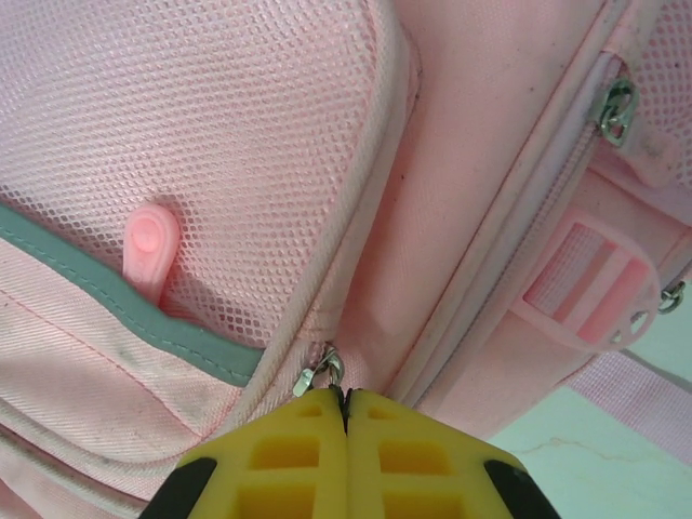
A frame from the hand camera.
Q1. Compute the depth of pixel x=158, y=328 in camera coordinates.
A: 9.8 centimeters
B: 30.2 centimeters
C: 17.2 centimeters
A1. A

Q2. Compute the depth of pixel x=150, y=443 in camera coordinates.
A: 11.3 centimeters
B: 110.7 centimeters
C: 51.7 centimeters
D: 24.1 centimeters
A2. A

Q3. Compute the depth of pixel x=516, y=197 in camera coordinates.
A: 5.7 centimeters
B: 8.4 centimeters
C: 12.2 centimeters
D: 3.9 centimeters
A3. B

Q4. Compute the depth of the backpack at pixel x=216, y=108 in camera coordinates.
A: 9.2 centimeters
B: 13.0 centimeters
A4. A

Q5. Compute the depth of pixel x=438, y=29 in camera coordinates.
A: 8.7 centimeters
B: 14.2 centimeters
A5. A

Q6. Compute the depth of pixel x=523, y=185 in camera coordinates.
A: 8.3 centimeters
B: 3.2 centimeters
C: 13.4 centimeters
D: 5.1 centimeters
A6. A

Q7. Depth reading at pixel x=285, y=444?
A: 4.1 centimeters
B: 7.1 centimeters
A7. B

